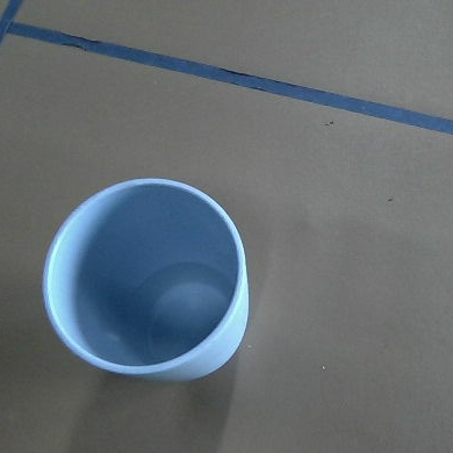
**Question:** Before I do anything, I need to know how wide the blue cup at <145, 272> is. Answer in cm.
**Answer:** 8.0

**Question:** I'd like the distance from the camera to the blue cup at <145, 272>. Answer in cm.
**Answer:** 29.4

